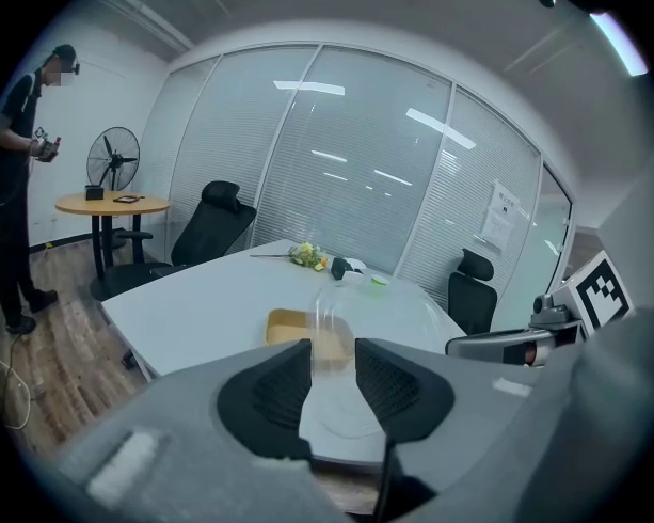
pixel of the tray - (288, 326)
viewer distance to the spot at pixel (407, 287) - 895 millimeters
